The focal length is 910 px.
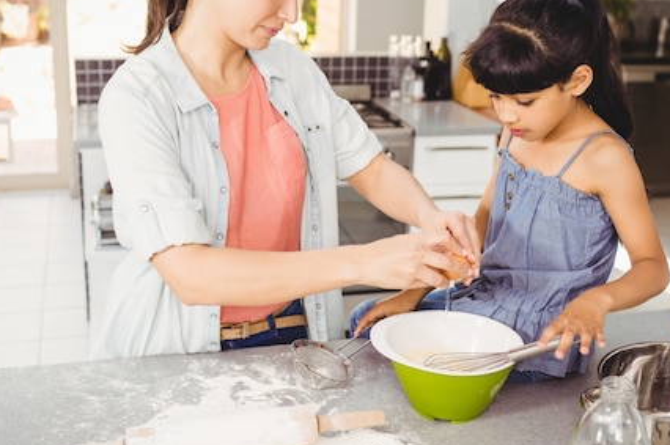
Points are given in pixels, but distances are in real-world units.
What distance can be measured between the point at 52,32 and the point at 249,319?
4.24 meters

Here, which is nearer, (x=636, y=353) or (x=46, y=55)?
(x=636, y=353)

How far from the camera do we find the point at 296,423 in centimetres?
125

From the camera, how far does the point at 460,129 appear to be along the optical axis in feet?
11.7

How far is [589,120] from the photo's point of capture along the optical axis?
1.61 metres

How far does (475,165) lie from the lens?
3625 mm

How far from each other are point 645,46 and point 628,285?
4.86 metres

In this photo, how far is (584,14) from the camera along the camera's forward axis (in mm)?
1541

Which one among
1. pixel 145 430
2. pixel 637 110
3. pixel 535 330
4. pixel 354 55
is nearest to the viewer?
pixel 145 430

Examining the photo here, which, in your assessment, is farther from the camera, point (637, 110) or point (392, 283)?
point (637, 110)

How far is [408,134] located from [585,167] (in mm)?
2046

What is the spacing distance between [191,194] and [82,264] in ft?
10.2

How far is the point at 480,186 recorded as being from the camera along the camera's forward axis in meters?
3.68

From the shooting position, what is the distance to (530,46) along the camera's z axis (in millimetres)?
1510

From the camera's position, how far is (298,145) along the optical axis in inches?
66.1

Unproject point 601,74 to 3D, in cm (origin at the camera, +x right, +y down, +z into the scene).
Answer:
(47, -26, 160)

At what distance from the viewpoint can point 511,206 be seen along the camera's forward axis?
1626mm

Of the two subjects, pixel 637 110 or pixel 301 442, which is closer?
pixel 301 442

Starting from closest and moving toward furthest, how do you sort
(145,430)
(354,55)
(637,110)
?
1. (145,430)
2. (354,55)
3. (637,110)

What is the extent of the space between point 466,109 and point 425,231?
2.62 m

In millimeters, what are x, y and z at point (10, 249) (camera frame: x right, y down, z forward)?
(-1642, 135, 4622)

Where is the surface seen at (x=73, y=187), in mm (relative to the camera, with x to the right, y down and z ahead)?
(-1577, -209, 5497)

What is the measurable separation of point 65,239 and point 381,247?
12.2 ft
